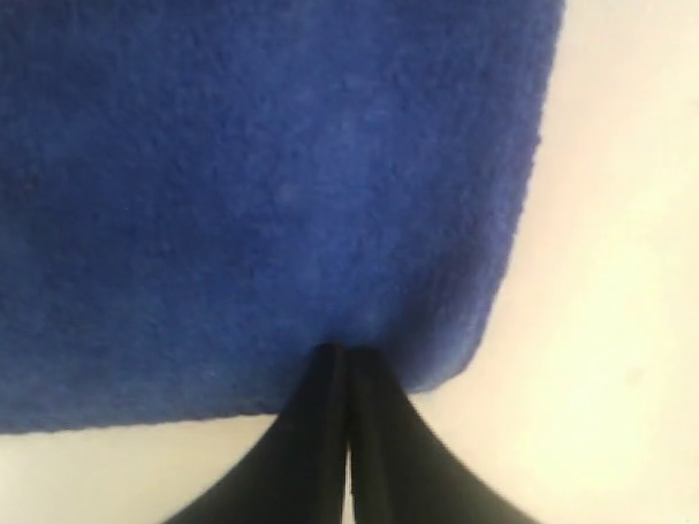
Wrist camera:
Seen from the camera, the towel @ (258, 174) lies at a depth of 10.3 centimetres.
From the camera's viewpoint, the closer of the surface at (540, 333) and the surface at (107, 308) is the surface at (107, 308).
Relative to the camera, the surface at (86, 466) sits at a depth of 12.1 centimetres.
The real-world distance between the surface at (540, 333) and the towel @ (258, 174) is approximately 7.2 centimetres.
